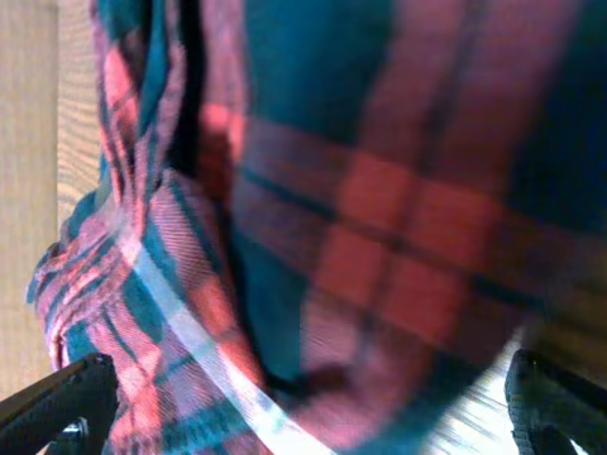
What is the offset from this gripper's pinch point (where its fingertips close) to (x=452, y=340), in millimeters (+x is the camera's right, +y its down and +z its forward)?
(41, -4, 14)

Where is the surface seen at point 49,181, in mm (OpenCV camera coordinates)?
(-202, -37, 324)

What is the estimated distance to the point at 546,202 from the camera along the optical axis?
0.092m

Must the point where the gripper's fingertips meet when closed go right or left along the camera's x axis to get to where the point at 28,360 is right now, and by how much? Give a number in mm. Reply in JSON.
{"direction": "left", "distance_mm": 233}

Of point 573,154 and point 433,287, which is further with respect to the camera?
point 433,287

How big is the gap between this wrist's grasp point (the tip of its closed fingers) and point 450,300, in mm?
44

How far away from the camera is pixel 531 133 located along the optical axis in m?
0.090

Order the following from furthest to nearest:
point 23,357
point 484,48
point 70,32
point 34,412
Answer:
point 23,357 → point 70,32 → point 484,48 → point 34,412

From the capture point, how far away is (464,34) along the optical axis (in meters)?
0.095

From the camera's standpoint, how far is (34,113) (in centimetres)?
30.5

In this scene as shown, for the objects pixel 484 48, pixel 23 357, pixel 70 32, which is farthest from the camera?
pixel 23 357

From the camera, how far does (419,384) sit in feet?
0.377

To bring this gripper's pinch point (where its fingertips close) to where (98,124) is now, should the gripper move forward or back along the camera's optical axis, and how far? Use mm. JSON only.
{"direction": "forward", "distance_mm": 162}

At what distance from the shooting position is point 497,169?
0.315ft

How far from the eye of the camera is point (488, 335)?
10.4cm

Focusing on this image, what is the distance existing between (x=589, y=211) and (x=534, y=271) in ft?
0.058

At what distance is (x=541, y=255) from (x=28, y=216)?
1.156 feet

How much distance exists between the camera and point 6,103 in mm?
291

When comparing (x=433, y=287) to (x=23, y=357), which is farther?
(x=23, y=357)

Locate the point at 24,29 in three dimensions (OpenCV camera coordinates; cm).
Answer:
(-19.7, -14.0, 28.7)

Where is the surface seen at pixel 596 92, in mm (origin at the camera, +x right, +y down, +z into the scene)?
(59, -27, 82)

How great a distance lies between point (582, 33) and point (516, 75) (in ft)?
0.044

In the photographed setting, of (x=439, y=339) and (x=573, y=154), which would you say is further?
(x=439, y=339)

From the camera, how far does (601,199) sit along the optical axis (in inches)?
3.38

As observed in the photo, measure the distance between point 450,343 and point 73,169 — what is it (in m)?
0.282

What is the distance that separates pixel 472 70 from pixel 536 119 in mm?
19

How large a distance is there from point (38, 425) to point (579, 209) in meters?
0.116
